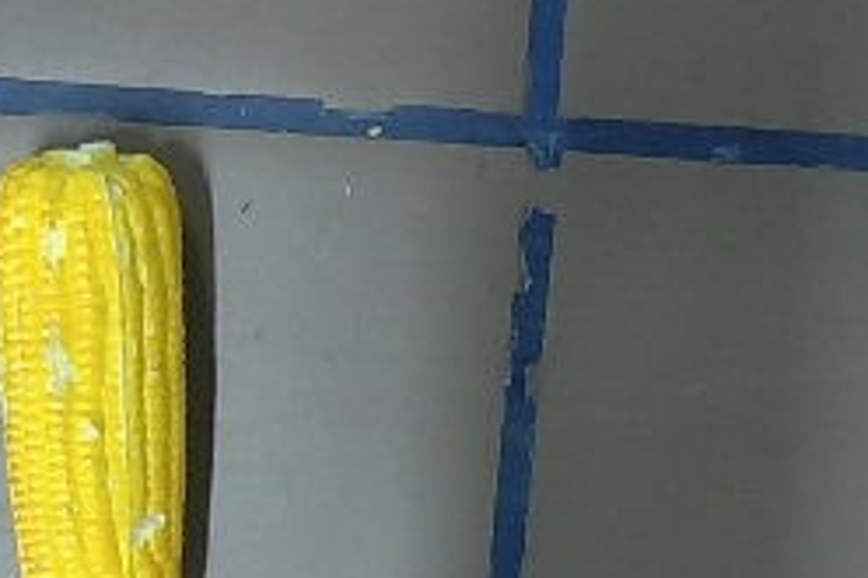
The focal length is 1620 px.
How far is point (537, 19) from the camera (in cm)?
45.3
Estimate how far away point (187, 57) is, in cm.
45.6
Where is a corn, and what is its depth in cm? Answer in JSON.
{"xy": [89, 338], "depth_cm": 42.3}
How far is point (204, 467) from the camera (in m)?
0.481
